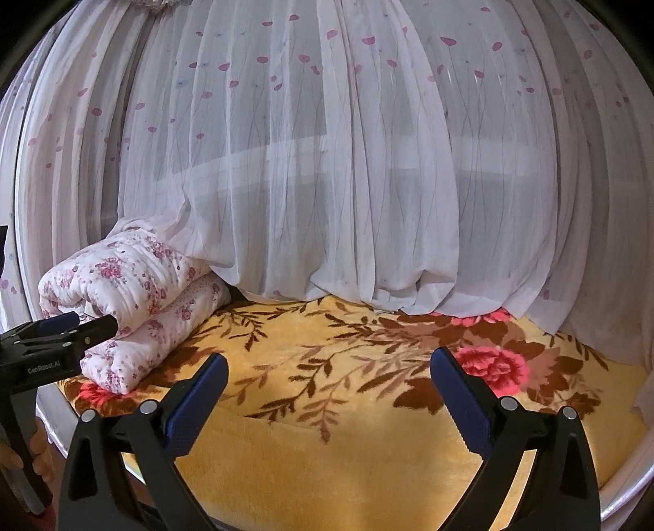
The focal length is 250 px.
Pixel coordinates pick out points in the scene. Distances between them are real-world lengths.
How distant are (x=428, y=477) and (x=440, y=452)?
0.049m

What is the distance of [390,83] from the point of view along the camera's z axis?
0.498 metres

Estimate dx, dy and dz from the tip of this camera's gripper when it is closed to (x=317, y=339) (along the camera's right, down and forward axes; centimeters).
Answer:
(-3.0, 10.0, 47.9)

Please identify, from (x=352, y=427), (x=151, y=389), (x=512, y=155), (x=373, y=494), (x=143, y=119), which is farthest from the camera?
(x=143, y=119)

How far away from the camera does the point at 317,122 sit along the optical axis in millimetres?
583

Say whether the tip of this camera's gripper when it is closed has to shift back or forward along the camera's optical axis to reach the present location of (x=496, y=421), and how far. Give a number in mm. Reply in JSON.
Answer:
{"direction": "back", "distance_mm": 71}

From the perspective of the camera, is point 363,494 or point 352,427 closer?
point 363,494

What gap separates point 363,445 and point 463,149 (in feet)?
2.309

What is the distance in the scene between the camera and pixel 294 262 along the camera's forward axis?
709 millimetres

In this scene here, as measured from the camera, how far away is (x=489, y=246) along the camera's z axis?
589mm

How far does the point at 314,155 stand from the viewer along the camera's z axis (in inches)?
24.32

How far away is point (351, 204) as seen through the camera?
0.608 m

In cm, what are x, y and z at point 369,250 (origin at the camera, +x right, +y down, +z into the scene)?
(10.6, -8.5, 64.7)

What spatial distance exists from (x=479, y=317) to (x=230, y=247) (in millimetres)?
730

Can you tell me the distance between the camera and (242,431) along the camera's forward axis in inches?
12.78

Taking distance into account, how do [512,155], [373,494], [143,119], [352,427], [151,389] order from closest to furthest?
[373,494]
[352,427]
[151,389]
[512,155]
[143,119]

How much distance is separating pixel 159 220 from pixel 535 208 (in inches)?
41.84

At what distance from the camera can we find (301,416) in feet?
1.252

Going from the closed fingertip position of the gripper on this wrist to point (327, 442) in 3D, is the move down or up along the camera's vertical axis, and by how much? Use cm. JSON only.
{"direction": "down", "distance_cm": 19.0}

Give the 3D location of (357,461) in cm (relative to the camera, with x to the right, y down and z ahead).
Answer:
(3.7, 23.2, 26.8)

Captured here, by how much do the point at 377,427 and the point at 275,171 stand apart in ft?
2.142

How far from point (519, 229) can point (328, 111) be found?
60.9cm

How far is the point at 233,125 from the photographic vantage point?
571 mm

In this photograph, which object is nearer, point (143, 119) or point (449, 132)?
point (449, 132)

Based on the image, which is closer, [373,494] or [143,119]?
[373,494]

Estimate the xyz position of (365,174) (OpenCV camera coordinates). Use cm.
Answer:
(9.1, -27.6, 58.7)

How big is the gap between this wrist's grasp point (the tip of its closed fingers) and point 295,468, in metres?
0.246
